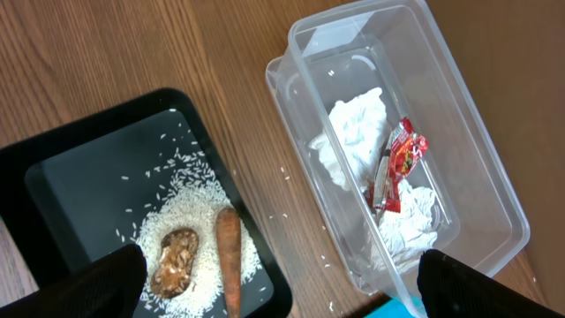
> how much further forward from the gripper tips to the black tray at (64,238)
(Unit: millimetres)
Roughly 144mm.
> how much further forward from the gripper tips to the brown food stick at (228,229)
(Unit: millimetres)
Roughly 164mm.
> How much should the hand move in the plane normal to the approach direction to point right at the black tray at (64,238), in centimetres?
Move 21.4cm to the left and 11.9cm down.
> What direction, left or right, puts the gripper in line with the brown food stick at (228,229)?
From what I can see, left.
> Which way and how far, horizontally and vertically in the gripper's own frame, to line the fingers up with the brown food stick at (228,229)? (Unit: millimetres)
Shift 57mm to the left and 123mm down.
